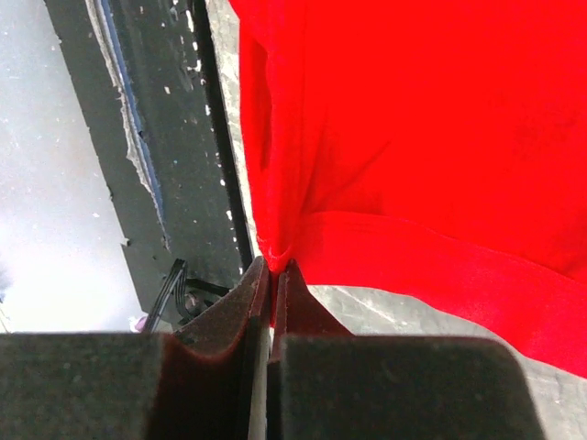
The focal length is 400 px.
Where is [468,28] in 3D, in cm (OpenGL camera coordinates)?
(5.6, 6.1, -12.6)

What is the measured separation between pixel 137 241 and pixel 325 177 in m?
0.192

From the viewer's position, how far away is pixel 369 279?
0.184 metres

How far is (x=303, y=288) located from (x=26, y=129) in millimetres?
320

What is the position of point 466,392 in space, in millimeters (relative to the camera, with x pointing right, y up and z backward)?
(13, -13, -30)

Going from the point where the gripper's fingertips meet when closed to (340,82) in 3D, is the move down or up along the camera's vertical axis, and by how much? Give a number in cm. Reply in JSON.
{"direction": "up", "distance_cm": 6.8}

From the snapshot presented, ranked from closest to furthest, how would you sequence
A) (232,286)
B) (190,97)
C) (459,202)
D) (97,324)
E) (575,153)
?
(575,153)
(459,202)
(190,97)
(232,286)
(97,324)

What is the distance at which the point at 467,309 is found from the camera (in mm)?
171

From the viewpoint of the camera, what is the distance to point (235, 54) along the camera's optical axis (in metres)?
0.188

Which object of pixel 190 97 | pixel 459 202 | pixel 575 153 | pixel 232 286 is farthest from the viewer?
pixel 232 286

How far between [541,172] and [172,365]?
141 mm

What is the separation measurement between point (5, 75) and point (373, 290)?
31.9 centimetres

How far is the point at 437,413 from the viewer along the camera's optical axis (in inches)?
1.16

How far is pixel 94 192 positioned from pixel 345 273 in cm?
21.6

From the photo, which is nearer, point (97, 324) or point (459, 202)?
point (459, 202)

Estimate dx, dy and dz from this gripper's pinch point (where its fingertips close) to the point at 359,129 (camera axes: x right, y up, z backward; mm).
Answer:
(31, 52, -2)

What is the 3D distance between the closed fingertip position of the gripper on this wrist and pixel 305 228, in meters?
0.028

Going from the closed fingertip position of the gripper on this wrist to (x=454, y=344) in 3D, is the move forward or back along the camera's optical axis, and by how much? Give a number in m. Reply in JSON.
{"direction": "back", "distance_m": 0.116}

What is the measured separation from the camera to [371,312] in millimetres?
210

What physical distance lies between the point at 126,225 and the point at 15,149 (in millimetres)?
148

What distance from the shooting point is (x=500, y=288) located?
0.159 meters

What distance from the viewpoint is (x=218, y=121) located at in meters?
0.212

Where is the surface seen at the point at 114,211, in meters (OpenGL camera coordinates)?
(-0.135, 0.007, -0.298)

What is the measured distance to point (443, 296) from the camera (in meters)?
0.173

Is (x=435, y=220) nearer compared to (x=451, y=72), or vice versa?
(x=451, y=72)

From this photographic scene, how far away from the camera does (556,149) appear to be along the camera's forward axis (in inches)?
5.11

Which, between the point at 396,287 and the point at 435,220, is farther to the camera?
the point at 396,287
